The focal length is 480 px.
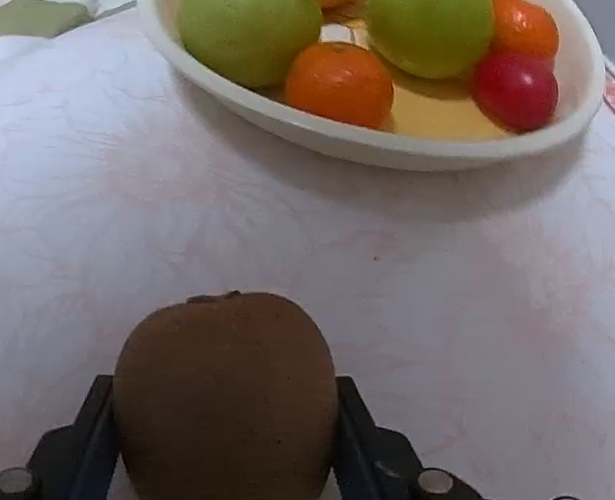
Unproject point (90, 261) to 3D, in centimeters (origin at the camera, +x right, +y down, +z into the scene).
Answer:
(-7.1, 0.4, 14.6)

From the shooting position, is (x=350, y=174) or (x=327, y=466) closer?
(x=327, y=466)

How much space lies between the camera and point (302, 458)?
9.4 cm

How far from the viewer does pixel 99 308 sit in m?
0.14

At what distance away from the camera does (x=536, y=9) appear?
173 mm

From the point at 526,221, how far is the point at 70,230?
0.17 m

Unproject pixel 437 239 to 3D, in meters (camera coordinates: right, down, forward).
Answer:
(0.045, -0.004, 0.159)

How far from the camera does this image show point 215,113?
17.9 centimetres

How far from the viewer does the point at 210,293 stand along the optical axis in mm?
144

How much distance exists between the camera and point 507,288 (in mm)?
153

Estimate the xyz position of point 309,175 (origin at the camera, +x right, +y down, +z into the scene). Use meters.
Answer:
(0.001, -0.026, 0.168)

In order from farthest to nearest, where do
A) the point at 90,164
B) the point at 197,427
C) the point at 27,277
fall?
the point at 90,164 → the point at 27,277 → the point at 197,427

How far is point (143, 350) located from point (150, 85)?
0.429 feet

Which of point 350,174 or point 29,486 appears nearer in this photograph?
point 29,486

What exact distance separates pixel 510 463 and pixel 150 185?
5.96 inches

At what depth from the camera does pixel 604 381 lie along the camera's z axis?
0.458ft

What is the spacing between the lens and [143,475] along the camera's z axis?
9.2cm

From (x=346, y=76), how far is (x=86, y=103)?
11.1 centimetres

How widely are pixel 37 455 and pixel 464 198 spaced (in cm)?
15.5

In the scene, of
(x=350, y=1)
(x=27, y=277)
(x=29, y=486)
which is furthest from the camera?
(x=350, y=1)

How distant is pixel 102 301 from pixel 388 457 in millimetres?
100

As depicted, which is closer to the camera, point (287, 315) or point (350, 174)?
point (287, 315)

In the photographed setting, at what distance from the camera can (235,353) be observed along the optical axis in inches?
3.74
